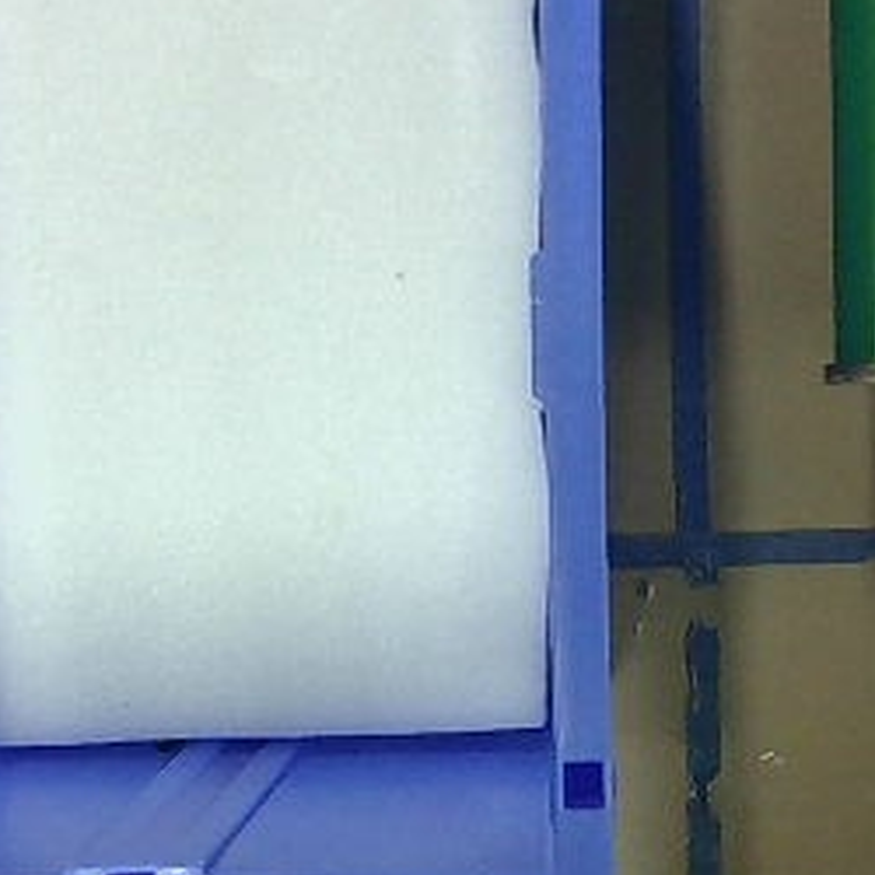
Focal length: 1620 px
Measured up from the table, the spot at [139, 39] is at 3.1 cm.
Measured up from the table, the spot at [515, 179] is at 3.1 cm.
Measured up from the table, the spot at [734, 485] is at 0.0 cm.
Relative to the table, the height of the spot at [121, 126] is 3.2 cm.
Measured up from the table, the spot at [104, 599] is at 3.5 cm.
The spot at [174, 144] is 3.2 cm above the table.
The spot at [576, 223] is 13.6 cm above the table.
